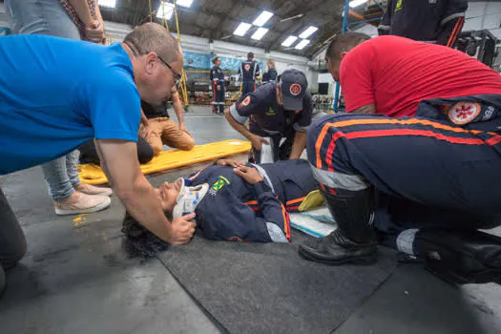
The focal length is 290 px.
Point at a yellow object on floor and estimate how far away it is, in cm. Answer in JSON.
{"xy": [172, 160], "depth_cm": 224.6}
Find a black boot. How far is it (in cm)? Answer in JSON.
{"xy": [346, 232], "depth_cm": 100.7}
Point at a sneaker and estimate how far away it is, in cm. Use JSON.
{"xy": [81, 203], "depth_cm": 139.4}
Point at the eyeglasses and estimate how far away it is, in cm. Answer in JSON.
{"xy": [173, 72], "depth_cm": 91.5}
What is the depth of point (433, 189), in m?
0.827
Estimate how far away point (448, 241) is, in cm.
88.9
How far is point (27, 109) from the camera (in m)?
0.783
